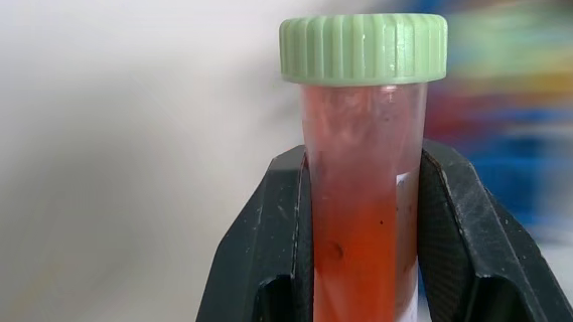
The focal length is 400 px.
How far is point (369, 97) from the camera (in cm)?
7.3
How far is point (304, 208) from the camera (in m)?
0.075
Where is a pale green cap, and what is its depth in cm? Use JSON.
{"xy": [332, 50], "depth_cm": 7.1}
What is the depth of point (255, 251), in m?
0.063
